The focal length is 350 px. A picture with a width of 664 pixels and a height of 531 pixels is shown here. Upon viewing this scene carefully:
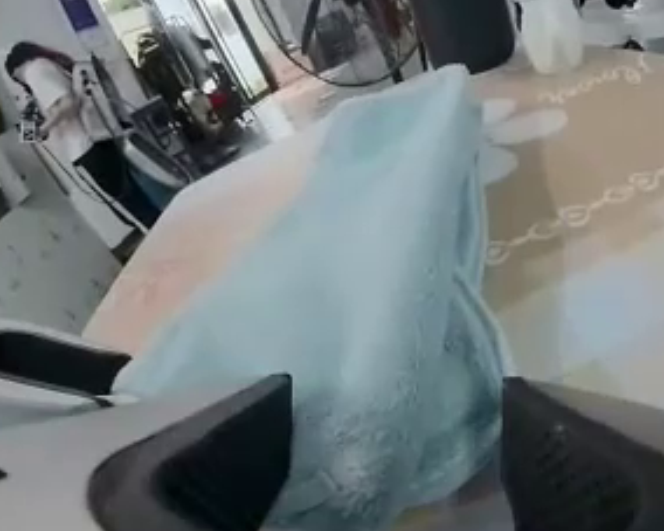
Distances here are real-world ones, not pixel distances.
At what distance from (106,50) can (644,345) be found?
395.8 centimetres

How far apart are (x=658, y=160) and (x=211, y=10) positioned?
5.52 meters

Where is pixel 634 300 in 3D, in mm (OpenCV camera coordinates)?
(124, 20, 115)

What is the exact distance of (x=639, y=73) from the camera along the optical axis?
0.23 m

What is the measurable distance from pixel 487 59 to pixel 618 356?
45.6 cm

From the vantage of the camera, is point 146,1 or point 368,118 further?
point 146,1

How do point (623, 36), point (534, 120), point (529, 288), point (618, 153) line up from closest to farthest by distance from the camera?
1. point (529, 288)
2. point (618, 153)
3. point (534, 120)
4. point (623, 36)

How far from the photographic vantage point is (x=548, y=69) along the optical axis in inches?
12.30

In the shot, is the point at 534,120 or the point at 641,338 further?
the point at 534,120

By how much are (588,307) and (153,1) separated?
4.94 meters

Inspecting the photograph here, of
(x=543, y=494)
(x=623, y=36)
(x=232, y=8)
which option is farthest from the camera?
(x=232, y=8)

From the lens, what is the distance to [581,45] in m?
0.28

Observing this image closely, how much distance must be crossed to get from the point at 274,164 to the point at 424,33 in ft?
0.98

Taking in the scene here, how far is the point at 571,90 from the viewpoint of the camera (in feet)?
0.88

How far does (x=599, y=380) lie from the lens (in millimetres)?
105

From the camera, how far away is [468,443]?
0.355 ft

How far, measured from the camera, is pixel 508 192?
0.680ft

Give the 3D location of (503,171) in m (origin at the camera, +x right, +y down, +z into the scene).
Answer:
(0.123, -0.065, 0.226)

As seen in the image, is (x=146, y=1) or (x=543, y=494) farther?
(x=146, y=1)

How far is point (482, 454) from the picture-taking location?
0.347ft

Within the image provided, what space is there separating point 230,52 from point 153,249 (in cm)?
499.6

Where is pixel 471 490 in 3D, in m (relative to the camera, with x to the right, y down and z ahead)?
(0.041, 0.073, 0.100)

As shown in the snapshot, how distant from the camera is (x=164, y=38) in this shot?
114.37 inches
